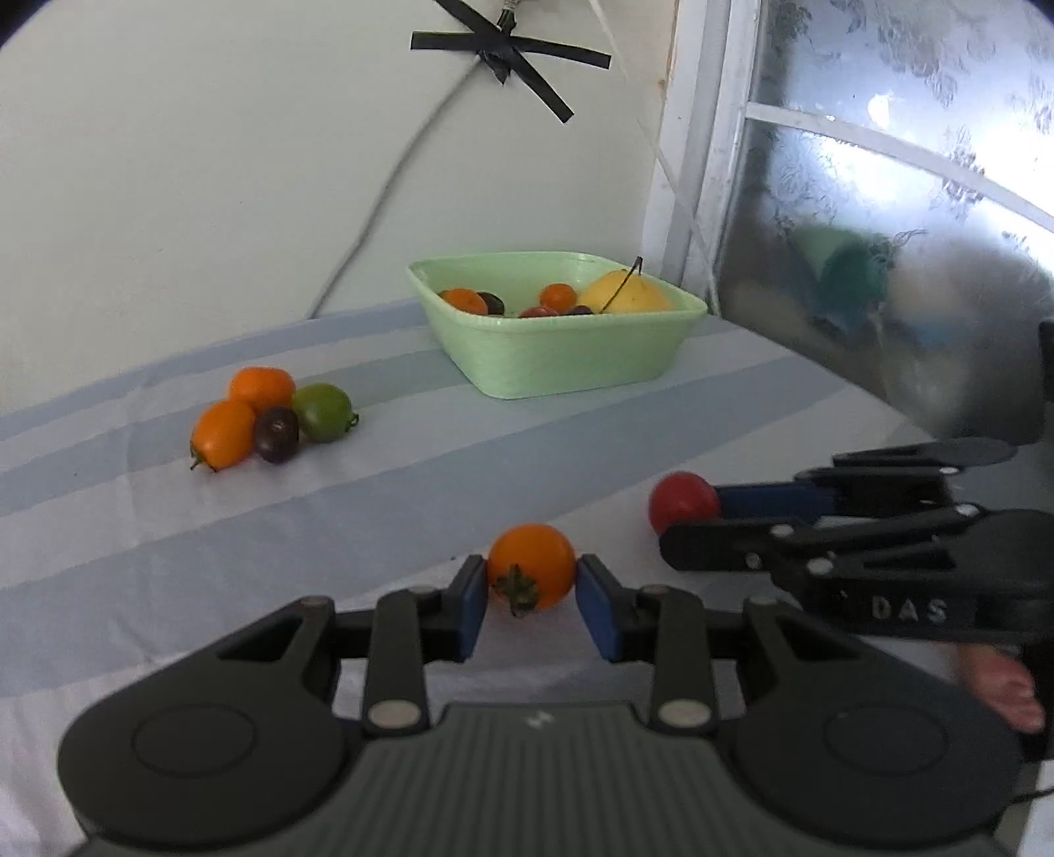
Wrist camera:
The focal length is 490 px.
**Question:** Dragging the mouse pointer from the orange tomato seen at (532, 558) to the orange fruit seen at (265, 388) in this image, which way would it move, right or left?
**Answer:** left

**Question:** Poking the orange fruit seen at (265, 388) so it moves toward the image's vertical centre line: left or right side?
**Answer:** left

